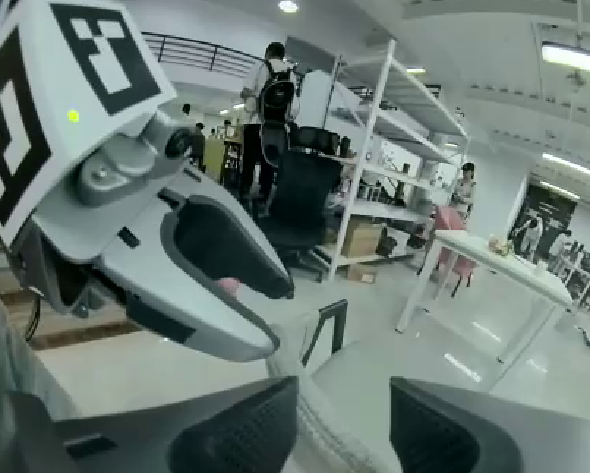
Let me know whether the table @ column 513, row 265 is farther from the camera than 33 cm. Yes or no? Yes
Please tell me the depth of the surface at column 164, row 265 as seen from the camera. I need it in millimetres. 91 mm
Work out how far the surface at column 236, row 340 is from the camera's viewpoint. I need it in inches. 3.9 in
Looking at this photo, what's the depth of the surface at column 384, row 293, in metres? 1.809 m
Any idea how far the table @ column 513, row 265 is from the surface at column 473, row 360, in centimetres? 82.8 cm
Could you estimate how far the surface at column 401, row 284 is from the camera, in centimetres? 200.8 cm
